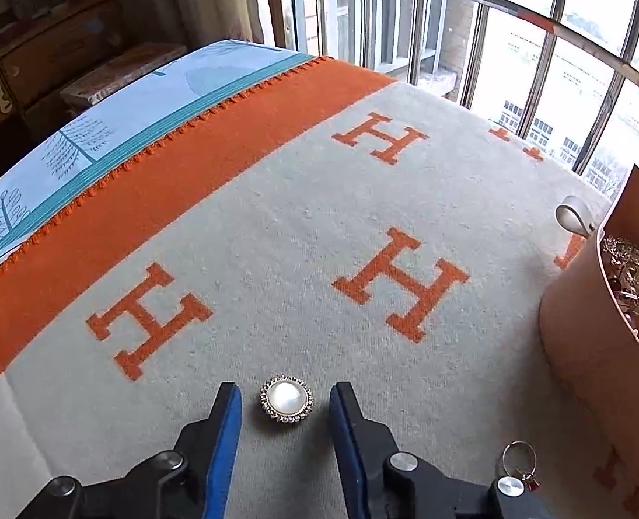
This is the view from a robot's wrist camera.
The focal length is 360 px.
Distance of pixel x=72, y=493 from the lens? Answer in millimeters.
Roughly 53 millimeters
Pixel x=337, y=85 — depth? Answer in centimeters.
Roughly 26.3 centimeters
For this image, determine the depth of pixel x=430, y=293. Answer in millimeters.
Roughly 153 millimeters
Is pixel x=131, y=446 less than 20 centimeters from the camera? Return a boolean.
True
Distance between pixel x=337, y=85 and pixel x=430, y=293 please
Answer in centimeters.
Roughly 19.1 centimeters
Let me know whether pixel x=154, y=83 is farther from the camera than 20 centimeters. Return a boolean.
True
